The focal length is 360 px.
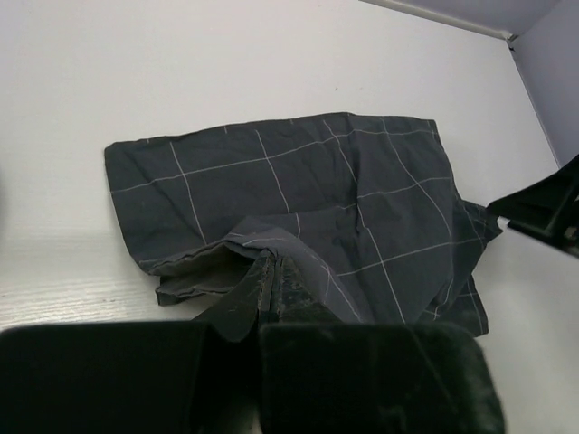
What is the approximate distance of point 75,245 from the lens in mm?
309

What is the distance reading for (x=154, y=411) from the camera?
3.0cm

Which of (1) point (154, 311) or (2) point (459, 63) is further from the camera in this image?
(2) point (459, 63)

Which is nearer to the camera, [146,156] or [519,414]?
[146,156]

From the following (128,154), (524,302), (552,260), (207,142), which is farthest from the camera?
(552,260)

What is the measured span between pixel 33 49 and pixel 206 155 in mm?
201

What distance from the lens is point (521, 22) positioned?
730mm

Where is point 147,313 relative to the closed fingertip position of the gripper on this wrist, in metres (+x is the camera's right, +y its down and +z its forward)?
(-0.122, 0.064, 0.162)

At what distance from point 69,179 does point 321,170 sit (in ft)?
0.867

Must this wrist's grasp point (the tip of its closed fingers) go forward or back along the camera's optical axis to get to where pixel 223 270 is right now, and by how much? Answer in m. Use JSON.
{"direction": "forward", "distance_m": 0.161}

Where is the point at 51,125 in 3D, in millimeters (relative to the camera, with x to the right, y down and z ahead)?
(-231, -93, 336)

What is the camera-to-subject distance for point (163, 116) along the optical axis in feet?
1.256

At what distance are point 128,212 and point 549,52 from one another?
0.845m

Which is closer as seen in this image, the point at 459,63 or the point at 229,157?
the point at 229,157

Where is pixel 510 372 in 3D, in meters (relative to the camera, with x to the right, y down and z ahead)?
(0.276, 0.190, 0.442)

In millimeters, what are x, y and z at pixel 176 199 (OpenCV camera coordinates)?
(-114, -23, 351)

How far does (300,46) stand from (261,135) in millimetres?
180

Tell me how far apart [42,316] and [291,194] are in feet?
0.843

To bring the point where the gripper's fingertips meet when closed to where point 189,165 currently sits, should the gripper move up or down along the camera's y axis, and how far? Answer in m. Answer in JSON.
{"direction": "up", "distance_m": 0.075}

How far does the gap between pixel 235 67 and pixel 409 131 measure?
0.845ft

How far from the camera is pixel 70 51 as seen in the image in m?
0.369

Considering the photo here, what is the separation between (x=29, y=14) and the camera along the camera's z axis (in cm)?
36.7

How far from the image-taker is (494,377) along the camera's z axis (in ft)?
1.407

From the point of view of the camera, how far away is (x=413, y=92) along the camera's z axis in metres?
0.561

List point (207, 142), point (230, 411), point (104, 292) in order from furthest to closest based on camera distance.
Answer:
point (207, 142), point (104, 292), point (230, 411)

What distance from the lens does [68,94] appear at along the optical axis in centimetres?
35.2

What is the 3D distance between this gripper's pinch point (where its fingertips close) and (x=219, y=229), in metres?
0.217
